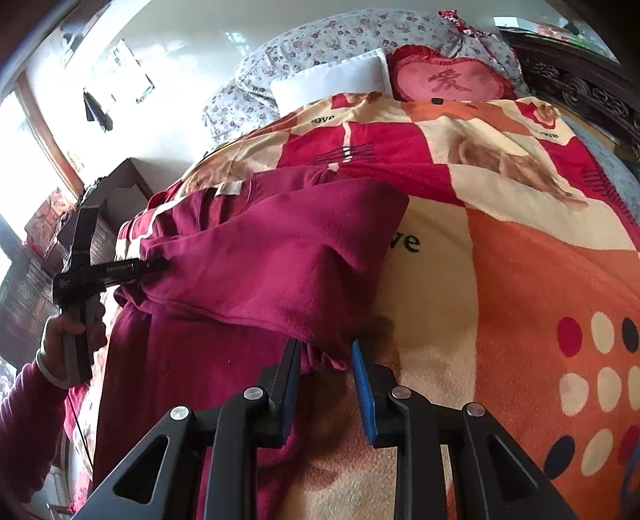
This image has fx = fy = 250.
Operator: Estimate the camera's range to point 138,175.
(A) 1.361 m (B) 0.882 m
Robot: (A)
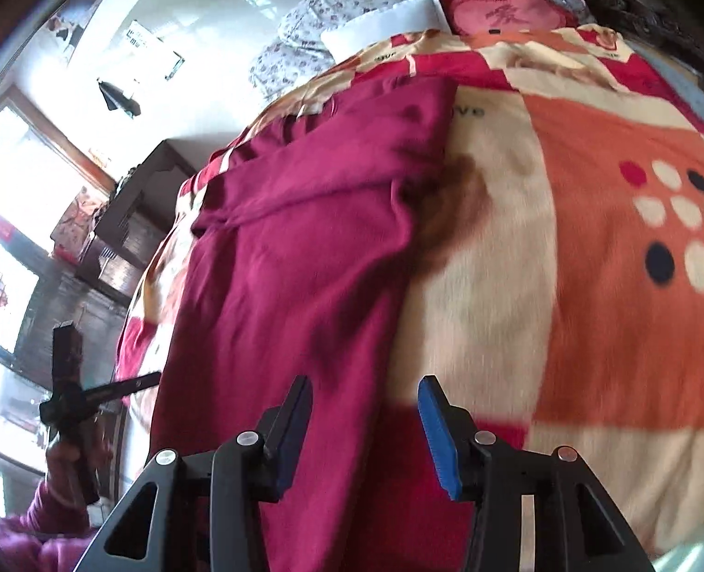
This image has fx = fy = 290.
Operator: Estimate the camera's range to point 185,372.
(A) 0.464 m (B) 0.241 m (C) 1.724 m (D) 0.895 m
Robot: (B)
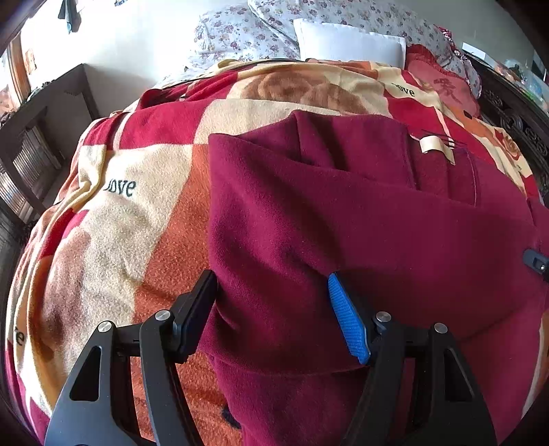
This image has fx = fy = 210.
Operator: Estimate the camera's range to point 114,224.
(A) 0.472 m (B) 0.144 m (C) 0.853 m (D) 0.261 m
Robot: (B)
